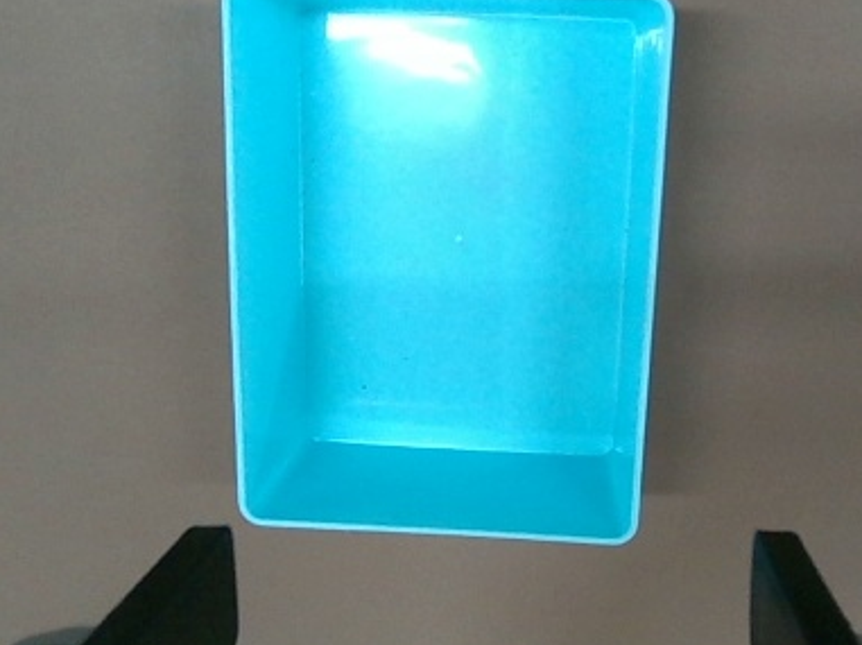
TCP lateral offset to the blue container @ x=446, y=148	0.06 meters to the left
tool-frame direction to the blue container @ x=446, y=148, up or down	up
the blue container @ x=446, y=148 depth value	0.58 meters
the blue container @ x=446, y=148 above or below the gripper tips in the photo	above
